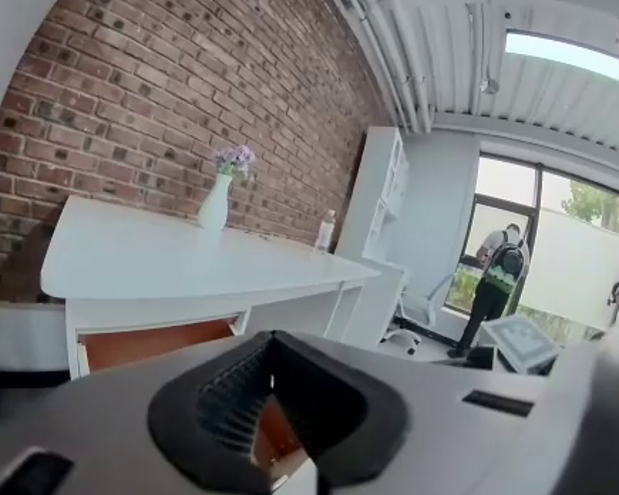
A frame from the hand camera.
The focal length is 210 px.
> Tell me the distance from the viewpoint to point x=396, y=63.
It's 154.0 centimeters away.
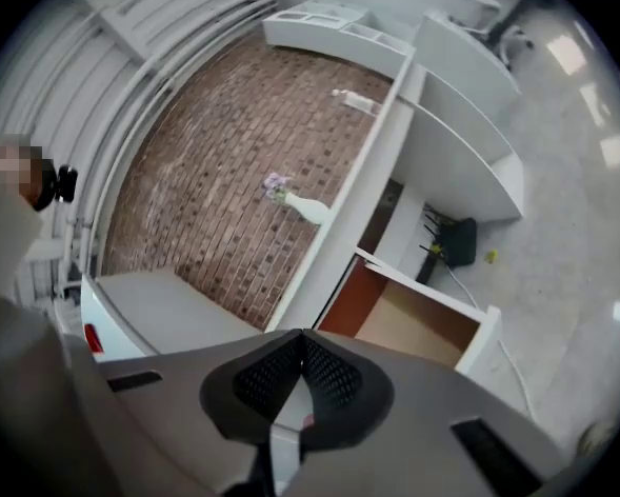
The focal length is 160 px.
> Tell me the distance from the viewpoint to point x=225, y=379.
It's 4.3 centimeters away.
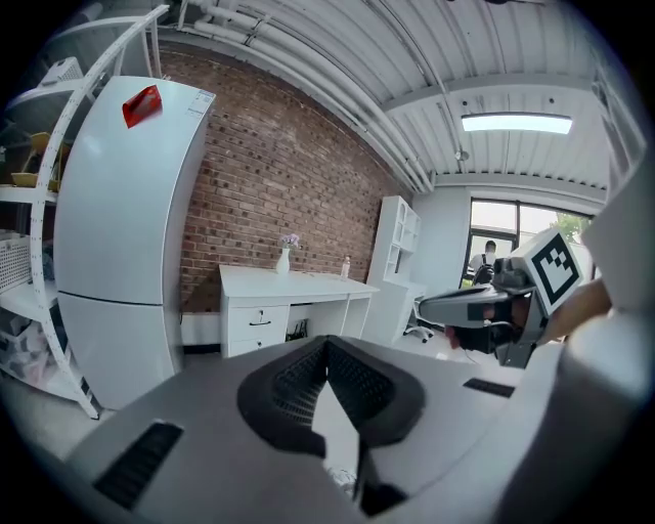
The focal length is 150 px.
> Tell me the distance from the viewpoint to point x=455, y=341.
It's 15.2 centimeters away.
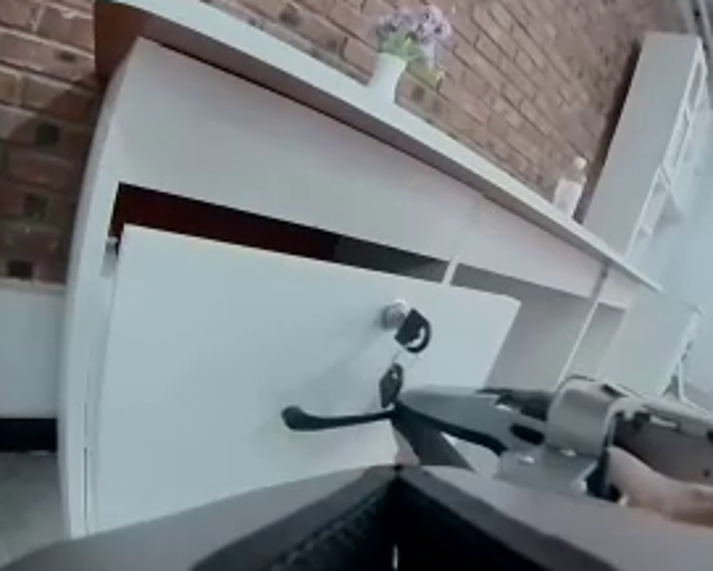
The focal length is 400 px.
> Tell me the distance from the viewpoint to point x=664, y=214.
It's 190.3 centimeters away.
